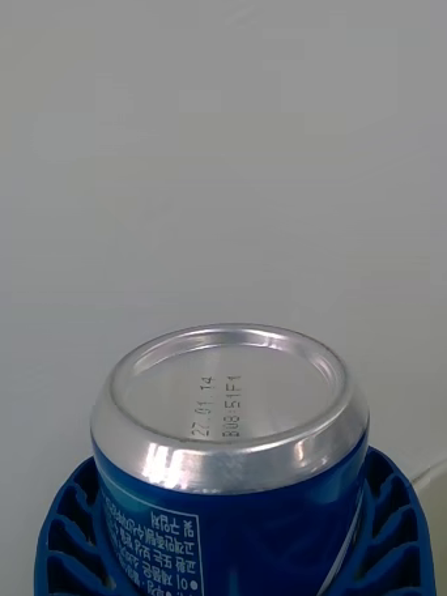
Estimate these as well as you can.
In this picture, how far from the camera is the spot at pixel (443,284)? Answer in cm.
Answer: 28.4
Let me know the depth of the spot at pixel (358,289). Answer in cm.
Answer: 26.4
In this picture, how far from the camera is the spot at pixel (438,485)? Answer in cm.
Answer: 32.6
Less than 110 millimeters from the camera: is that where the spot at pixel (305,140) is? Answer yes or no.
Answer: No.
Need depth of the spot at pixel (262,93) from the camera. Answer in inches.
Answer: 9.1
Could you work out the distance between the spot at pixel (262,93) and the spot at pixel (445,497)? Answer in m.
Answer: 0.273
